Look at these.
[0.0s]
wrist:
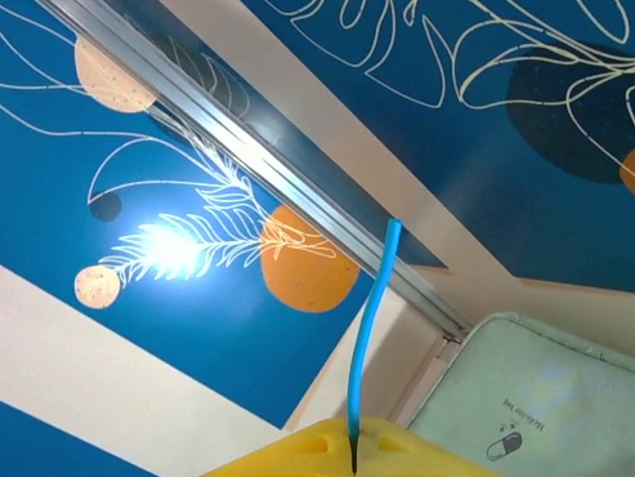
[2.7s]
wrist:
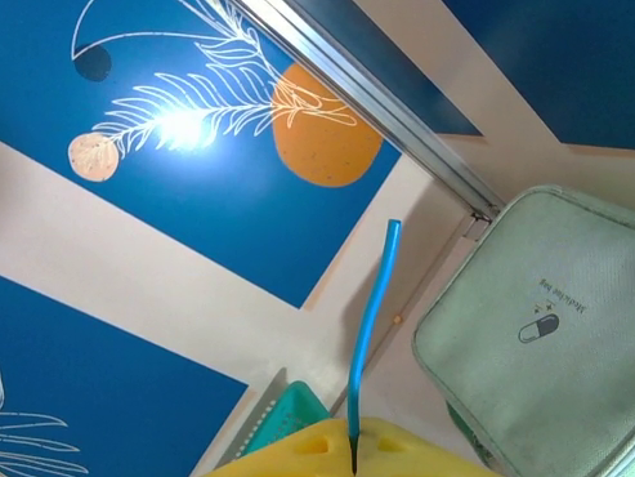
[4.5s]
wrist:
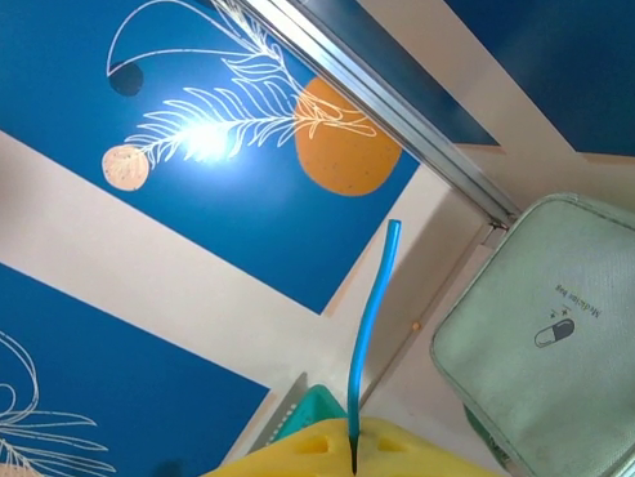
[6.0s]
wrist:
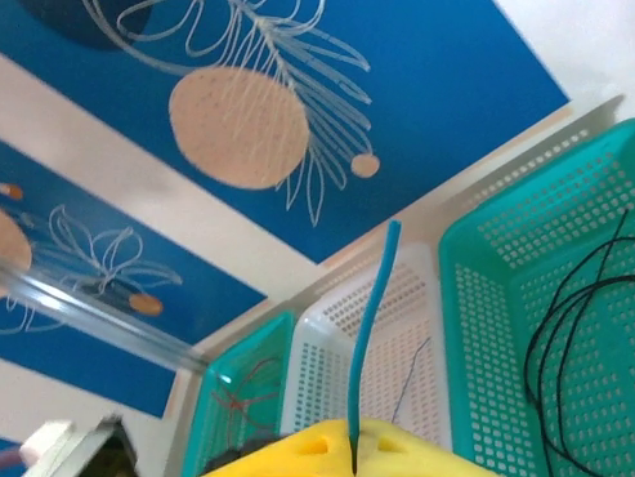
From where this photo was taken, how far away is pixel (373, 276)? ~70.2 centimeters
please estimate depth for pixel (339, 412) ~71.0 centimeters
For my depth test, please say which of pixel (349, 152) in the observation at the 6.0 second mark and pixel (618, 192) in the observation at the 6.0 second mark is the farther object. pixel (349, 152) in the observation at the 6.0 second mark
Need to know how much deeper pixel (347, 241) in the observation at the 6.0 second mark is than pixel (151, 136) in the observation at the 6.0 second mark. ~10.0 centimeters
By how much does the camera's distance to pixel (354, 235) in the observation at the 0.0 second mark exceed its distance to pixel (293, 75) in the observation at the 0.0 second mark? ~24.1 centimeters
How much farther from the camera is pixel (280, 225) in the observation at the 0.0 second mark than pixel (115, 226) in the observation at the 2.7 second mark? 10.9 centimeters
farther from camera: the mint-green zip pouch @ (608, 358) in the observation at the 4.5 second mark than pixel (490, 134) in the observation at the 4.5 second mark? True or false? false
